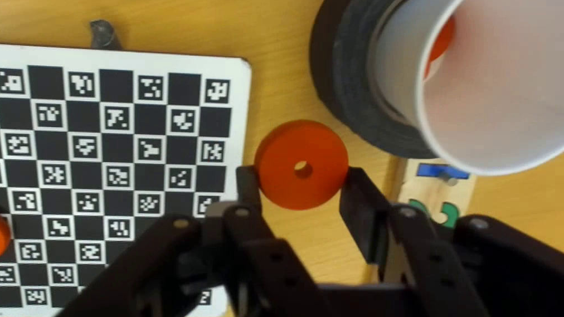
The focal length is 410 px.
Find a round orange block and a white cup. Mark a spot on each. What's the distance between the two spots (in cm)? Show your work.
Round orange block: at (300, 155), depth ≈ 15.7 cm
White cup: at (494, 106), depth ≈ 21.4 cm
Gap across the image ≈ 11.4 cm
Depth gap = 21.4 - 15.7 = 5.7 cm
Total distance = sqrt(gap across the image^2 + depth gap^2) = sqrt(11.4^2 + 5.7^2) = 12.7 cm
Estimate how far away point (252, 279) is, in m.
0.091
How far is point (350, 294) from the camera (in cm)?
9.4
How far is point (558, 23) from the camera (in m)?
0.187
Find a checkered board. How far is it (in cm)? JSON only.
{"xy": [80, 140], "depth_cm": 25.3}
